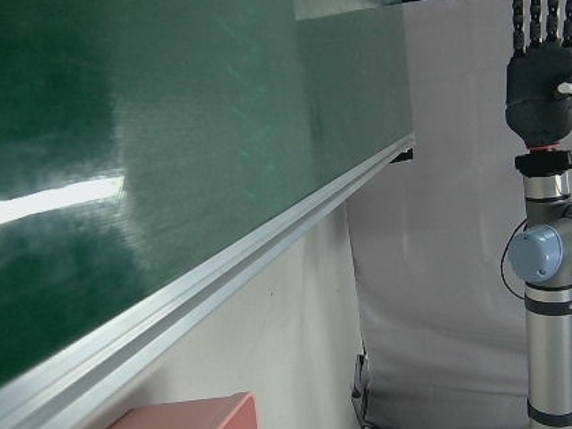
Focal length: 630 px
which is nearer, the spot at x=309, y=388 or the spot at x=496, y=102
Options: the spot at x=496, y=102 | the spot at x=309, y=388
the spot at x=309, y=388
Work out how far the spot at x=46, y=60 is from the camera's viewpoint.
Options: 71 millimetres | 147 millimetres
147 millimetres
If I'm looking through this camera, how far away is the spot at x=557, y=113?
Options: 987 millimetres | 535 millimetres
987 millimetres
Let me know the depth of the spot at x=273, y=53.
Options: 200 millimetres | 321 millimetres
321 millimetres
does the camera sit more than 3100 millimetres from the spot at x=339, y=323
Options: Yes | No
No
